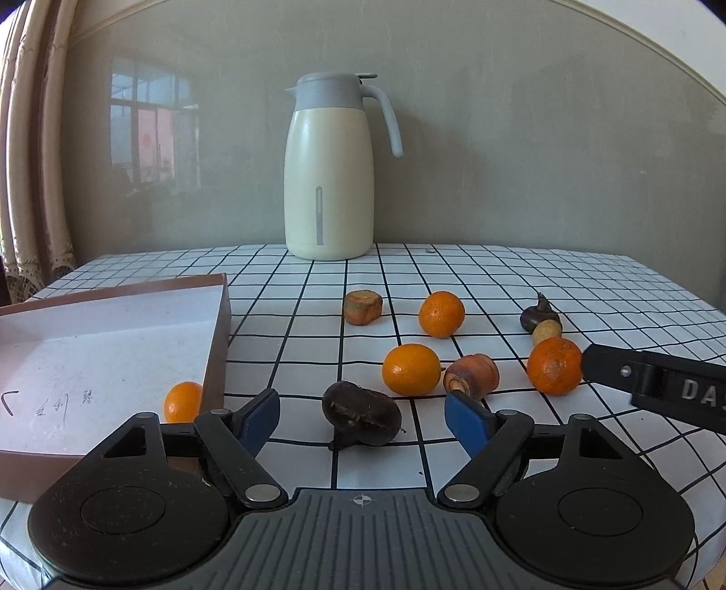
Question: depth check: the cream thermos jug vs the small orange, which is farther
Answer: The cream thermos jug.

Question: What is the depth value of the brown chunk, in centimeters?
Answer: 28.6 cm.

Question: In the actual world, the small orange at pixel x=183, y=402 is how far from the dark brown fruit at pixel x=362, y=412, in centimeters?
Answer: 9.3 cm.

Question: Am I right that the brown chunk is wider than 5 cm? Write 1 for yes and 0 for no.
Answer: 0

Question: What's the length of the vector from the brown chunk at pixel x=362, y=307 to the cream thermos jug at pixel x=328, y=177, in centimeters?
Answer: 21.4 cm.

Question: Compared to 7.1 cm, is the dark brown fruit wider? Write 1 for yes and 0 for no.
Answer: 0

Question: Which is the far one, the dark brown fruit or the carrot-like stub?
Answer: The carrot-like stub.

